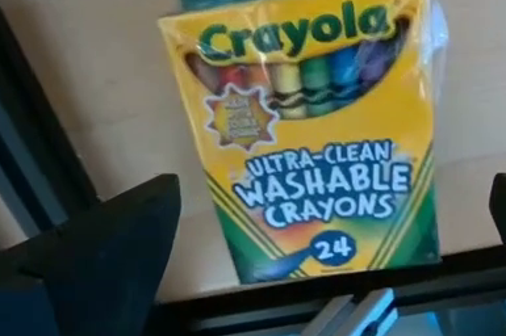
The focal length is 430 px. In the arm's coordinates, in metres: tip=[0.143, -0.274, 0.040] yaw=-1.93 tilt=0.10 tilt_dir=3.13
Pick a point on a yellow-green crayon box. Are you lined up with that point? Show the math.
Yellow-green crayon box: pixel (301, 71)
Going straight down, the gripper lands at: (320, 157)
Error right in the image ≈ -0.006 m
Error up in the image ≈ 0.027 m
Image right, in the arm's axes = (cos(yaw), sin(yaw)) = (cos(-1.93), sin(-1.93)) = (-0.352, -0.936)
Image up, in the arm's axes = (-sin(yaw), cos(yaw)) = (0.936, -0.352)
Move = error right * image right + error up * image up = -0.006 * (-0.352, -0.936) + 0.027 * (0.936, -0.352) = (0.027, -0.004) m
Goal = tip + move = (0.143, -0.274) + (0.027, -0.004) = (0.170, -0.278) m
Distance to move = sqrt(0.027^2 + (-0.004)^2) = 0.027 m
Lined up (within 0.02 m)? 0.027 >= 0.02, so no
